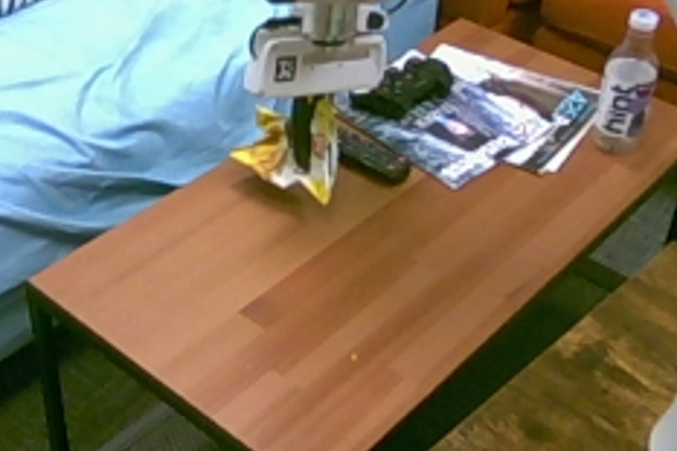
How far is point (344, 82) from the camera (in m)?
1.44
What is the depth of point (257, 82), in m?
1.37
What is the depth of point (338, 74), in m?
1.43
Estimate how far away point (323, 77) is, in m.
1.42
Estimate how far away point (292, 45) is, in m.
1.38
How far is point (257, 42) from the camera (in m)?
1.36
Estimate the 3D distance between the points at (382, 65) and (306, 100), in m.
0.12
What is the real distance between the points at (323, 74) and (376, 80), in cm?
8.8
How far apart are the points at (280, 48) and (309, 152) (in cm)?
15.5
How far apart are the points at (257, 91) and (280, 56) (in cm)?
5.0
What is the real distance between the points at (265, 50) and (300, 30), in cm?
5.5
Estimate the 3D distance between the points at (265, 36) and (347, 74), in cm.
13.2
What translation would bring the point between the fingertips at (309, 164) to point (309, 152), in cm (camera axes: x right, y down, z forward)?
-0.1, -1.5, -1.9
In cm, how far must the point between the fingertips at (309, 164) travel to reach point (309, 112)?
7.6
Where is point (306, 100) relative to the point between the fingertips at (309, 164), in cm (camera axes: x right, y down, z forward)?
-0.6, -8.0, -4.7
